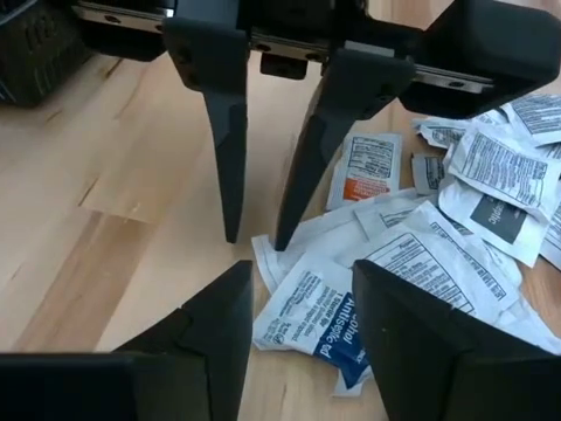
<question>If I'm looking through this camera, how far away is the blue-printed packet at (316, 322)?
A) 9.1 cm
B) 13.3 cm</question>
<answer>B</answer>
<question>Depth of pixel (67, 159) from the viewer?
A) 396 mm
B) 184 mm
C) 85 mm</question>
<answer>B</answer>
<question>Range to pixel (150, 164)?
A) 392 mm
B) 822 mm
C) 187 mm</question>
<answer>C</answer>
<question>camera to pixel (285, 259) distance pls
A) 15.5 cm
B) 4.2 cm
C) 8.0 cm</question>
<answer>A</answer>
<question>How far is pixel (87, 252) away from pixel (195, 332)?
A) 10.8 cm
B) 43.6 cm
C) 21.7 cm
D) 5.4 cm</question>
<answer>A</answer>
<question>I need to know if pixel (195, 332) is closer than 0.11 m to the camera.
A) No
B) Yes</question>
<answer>B</answer>
